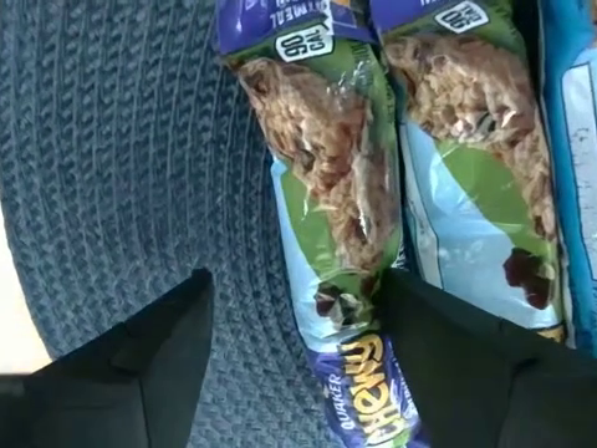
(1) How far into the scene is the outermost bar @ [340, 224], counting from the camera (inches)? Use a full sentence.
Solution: From where the picture was taken, the outermost bar @ [340, 224] is about 3.5 in away.
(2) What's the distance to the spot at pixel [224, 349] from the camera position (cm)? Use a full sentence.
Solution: From the lens, the spot at pixel [224, 349] is about 11.8 cm away.
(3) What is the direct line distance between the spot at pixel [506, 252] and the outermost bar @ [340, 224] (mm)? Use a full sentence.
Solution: Measured in 3D, the distance from the spot at pixel [506, 252] to the outermost bar @ [340, 224] is 35 mm.
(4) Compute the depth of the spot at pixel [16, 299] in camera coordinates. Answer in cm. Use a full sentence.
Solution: The distance between the lens and the spot at pixel [16, 299] is 11.3 cm.
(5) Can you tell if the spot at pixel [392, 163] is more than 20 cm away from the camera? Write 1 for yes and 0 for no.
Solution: 0
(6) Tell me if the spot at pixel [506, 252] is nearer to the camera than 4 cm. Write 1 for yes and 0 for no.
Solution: 0
